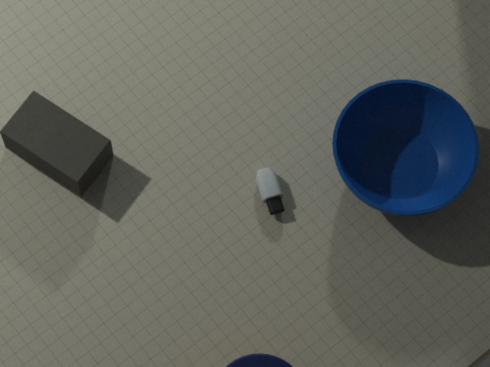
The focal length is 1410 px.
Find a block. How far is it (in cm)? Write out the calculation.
Pixel: (57, 143)
Opposite edges: (13, 114), (100, 171)
Size in pixels = √((100 − 13)² + (171 − 114)²) = 104 px
Actual size ≈ 8.5 cm
Distance = focal length × actual size ÷ size in pixels = 1410 × 8.5 ÷ 104 = 115.2 cm
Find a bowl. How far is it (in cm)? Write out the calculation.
Pixel: (405, 147)
Opposite edges: (333, 147), (478, 147)
Size in pixels = 478 − 333 = 145 px
Actual size ≈ 11.7 cm
Distance = focal length × actual size ÷ size in pixels = 1410 × 11.7 ÷ 145 = 113.8 cm
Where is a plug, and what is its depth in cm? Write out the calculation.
Pixel: (270, 189)
Opposite edges: (263, 169), (277, 212)
Size in pixels = √((277 − 263)² + (212 − 169)²) = 45 px
Actual size ≈ 3.9 cm
Distance = focal length × actual size ÷ size in pixels = 1410 × 3.9 ÷ 45 = 122.2 cm
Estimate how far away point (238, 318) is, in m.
1.124
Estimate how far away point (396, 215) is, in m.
1.122
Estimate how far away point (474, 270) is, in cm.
114.3
